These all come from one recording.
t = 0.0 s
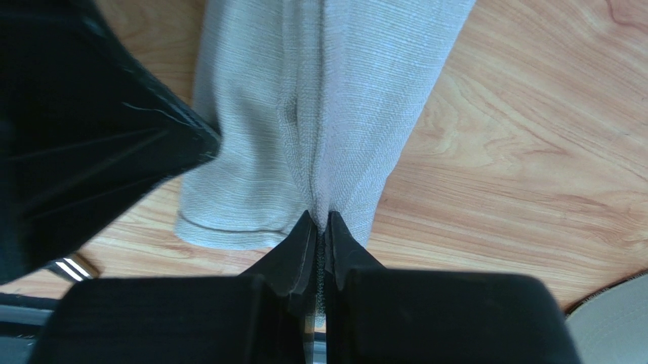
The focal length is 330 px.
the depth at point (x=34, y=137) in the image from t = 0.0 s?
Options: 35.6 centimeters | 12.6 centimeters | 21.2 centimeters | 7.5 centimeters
7.5 centimeters
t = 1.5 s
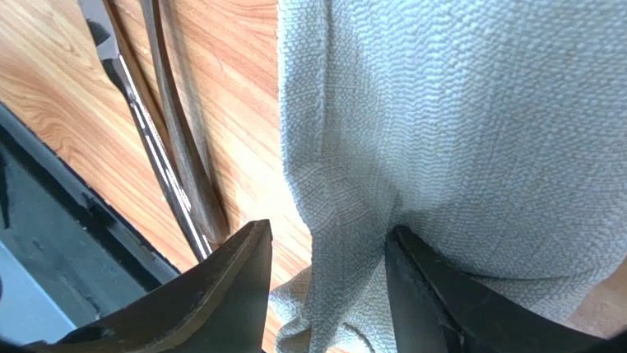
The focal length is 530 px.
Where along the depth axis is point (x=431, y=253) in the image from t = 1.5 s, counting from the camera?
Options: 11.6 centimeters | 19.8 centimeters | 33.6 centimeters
11.6 centimeters
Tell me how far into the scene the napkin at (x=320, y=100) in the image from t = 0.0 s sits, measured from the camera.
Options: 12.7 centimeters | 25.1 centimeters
12.7 centimeters
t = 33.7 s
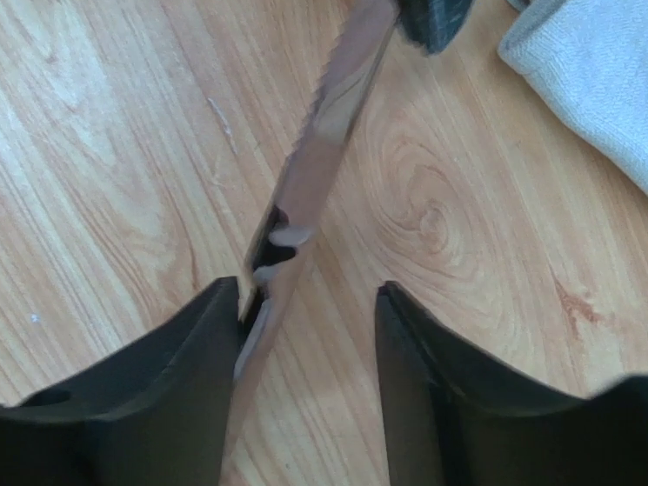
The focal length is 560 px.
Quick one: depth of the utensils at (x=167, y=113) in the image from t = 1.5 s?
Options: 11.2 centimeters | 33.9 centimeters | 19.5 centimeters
19.5 centimeters
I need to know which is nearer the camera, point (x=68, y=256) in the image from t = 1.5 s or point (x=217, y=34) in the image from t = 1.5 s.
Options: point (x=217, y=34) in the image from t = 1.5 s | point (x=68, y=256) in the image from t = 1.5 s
point (x=217, y=34) in the image from t = 1.5 s
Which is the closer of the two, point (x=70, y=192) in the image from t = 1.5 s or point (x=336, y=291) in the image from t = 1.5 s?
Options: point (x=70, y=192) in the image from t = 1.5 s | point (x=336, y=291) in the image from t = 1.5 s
point (x=336, y=291) in the image from t = 1.5 s
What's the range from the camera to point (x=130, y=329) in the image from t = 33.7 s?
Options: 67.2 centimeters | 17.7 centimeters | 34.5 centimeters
17.7 centimeters
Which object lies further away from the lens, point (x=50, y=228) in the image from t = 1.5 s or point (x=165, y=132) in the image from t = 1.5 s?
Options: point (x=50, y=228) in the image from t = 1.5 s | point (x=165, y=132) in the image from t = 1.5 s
point (x=50, y=228) in the image from t = 1.5 s
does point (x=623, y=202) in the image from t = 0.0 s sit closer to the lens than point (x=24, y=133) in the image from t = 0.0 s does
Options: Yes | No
No
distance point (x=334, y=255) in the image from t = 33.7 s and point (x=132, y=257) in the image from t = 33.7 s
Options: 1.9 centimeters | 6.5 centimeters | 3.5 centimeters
6.5 centimeters
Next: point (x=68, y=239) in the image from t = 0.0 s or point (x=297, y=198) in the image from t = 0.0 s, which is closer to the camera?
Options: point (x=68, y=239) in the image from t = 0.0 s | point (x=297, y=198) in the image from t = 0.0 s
point (x=68, y=239) in the image from t = 0.0 s
